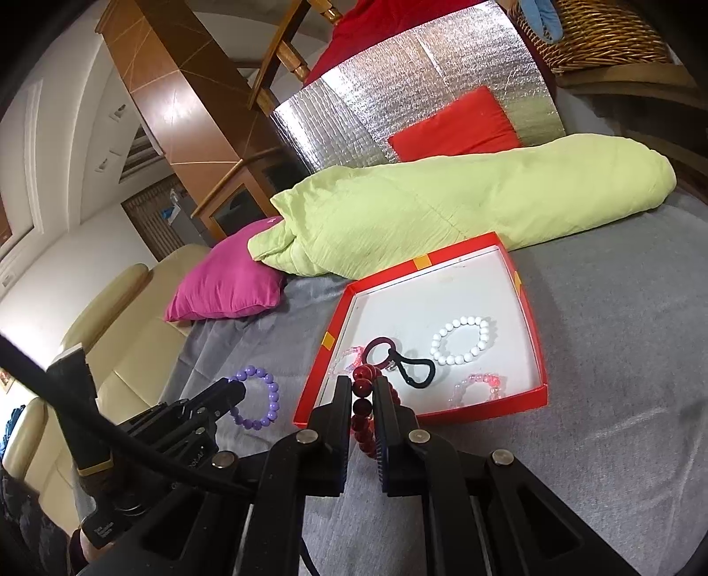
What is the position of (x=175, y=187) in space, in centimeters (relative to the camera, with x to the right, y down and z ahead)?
(-312.9, -213.3, 351.8)

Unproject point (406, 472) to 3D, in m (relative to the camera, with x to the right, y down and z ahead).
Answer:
(0.014, 0.045, 0.066)

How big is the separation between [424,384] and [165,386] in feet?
2.309

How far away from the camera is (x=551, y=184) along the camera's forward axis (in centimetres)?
28.0

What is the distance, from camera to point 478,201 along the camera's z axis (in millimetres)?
355

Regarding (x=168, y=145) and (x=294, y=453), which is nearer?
(x=294, y=453)

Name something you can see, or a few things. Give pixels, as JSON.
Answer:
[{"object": "dark red bracelet", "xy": [364, 401]}]

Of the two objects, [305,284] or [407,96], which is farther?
[407,96]

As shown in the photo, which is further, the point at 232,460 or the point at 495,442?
the point at 495,442

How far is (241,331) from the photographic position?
694 mm

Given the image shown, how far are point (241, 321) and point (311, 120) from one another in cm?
79.1

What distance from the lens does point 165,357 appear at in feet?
2.150

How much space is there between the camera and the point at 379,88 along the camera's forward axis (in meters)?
0.703

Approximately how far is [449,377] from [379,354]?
106 mm

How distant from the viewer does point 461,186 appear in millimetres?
361

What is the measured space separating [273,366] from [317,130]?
2.955 ft

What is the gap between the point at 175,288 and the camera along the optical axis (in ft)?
2.831

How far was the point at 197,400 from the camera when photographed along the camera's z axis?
18.2 centimetres
